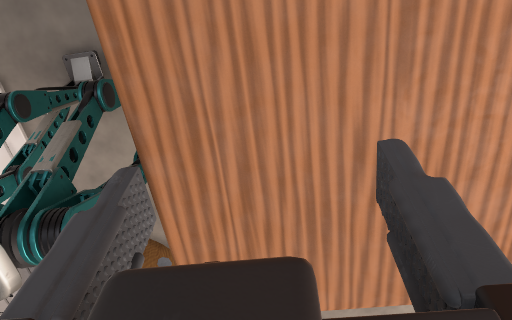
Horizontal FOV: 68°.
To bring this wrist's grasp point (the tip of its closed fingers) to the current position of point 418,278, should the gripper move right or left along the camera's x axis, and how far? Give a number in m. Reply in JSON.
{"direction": "right", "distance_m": 0.046}

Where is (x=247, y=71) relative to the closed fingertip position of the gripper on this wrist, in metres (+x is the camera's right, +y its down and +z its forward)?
(-0.012, -0.117, 0.303)

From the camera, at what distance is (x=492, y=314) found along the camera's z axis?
66 mm

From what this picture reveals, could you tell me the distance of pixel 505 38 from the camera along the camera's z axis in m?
0.43

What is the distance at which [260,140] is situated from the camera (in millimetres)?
507

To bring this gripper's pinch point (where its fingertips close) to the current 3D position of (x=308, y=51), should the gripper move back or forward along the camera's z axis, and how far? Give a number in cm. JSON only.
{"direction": "forward", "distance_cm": 28.9}

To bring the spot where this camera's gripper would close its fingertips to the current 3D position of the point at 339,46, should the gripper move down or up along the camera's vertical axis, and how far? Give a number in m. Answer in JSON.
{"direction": "up", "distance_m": 0.142}

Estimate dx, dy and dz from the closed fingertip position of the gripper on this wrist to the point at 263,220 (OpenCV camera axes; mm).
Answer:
(10, 82, 416)

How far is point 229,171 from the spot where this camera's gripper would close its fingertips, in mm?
376

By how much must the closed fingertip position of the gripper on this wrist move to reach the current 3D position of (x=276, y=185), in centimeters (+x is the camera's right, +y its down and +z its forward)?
(2.8, 2.7, 38.4)

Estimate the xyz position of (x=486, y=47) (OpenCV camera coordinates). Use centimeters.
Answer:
(26.6, -13.0, 43.9)

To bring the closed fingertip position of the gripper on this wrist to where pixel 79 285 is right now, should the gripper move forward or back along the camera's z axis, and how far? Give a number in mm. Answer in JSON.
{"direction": "back", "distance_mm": 56}

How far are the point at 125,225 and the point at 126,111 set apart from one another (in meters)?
0.39

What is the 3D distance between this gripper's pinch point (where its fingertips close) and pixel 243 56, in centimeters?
32.3

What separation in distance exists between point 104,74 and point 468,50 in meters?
1.16

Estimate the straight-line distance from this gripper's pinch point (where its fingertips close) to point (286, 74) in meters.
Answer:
0.33

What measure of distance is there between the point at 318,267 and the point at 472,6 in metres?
0.42

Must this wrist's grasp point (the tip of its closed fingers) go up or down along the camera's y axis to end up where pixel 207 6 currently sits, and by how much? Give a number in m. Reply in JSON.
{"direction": "up", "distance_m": 0.181}

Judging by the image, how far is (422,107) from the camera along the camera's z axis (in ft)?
1.57

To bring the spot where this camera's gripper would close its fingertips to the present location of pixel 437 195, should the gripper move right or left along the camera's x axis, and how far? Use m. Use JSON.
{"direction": "right", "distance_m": 0.052}
